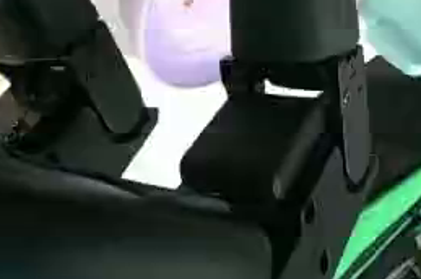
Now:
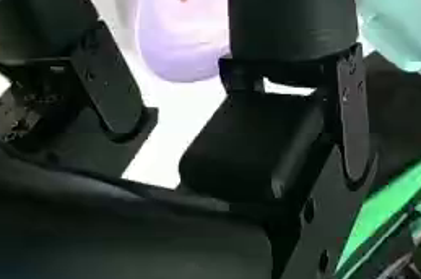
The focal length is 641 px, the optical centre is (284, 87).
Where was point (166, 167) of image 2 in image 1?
[167, 169]
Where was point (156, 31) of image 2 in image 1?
[161, 36]
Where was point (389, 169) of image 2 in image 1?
[393, 173]
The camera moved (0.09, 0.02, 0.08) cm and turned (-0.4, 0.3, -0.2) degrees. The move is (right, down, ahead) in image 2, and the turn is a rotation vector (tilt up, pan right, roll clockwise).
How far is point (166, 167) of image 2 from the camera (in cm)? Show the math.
Match in image 1: (167, 169)
Lens distortion: small
Corrected for the turn = (167, 169) rotated by (0.4, -0.3, 0.2) degrees = (163, 164)
Parallax in x = 163 - 166 = -3 px, too small to triangulate
Estimated depth ≈ 52.4 cm
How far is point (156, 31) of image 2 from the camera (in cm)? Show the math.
Match in image 1: (161, 36)
Lens distortion: small
Corrected for the turn = (161, 36) rotated by (0.4, -0.3, 0.2) degrees = (158, 31)
Parallax in x = 158 - 156 = 2 px, too small to triangulate
Estimated depth ≈ 35.0 cm
